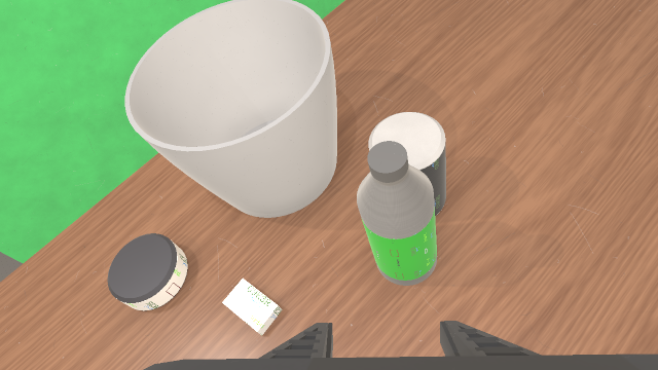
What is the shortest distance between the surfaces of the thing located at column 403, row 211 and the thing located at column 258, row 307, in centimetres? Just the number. 11
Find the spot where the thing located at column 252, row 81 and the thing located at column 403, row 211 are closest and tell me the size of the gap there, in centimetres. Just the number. 7
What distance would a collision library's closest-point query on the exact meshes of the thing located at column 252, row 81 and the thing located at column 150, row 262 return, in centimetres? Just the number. 7
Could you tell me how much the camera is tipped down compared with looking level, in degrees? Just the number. 54
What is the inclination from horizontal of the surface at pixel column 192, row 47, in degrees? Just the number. 83
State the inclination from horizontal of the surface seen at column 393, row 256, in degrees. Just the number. 90
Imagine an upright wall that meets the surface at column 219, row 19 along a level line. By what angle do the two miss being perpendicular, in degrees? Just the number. 85
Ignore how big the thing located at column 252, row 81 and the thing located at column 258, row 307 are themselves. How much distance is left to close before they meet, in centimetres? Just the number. 8
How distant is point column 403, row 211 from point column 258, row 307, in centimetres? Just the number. 21
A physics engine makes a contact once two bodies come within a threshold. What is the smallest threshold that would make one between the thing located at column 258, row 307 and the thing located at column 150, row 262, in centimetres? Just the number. 6
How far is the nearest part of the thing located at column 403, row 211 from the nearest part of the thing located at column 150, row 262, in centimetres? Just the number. 22
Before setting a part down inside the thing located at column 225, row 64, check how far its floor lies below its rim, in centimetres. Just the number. 17
